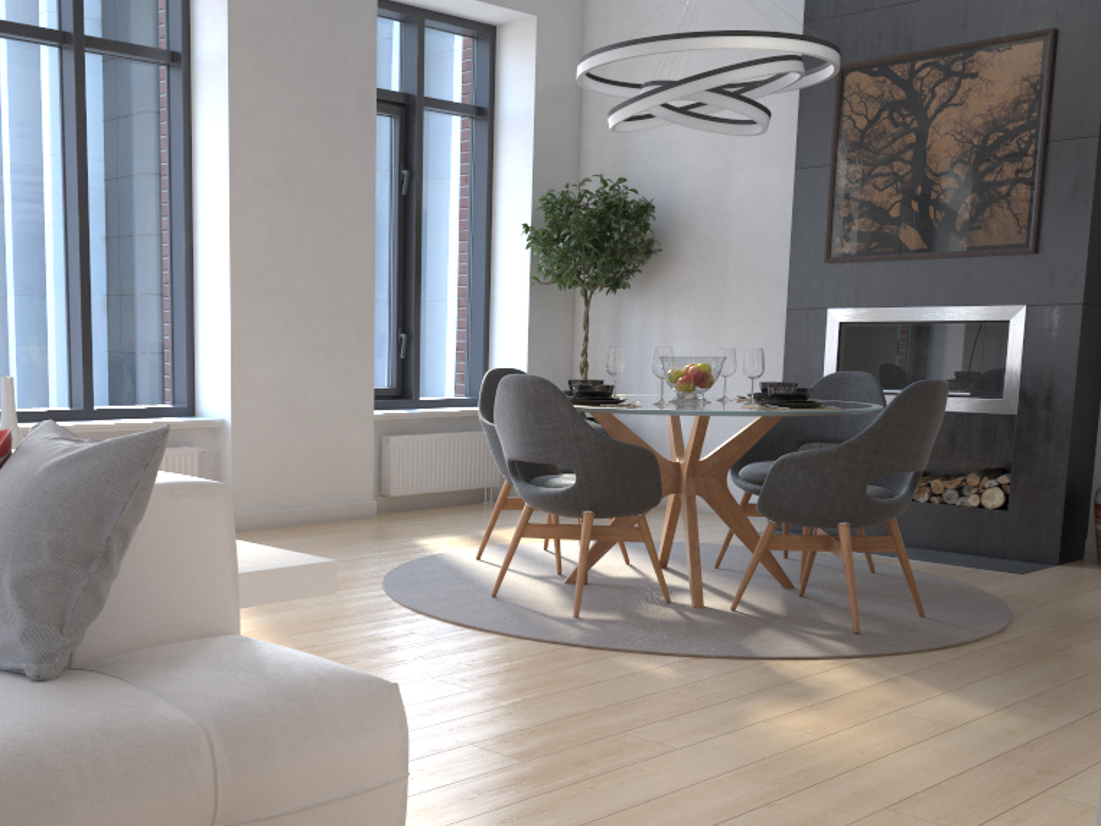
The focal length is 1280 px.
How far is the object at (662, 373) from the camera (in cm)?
499.5
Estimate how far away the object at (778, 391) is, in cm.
551.0
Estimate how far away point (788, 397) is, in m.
4.786
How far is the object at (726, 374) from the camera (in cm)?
542.6
